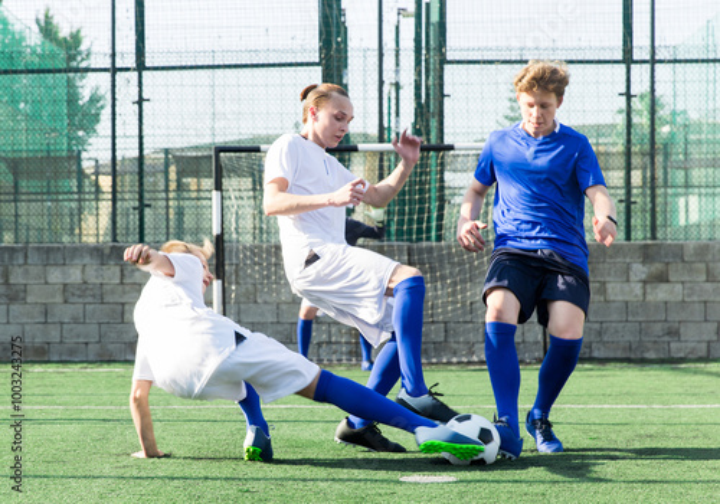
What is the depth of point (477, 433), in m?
5.68
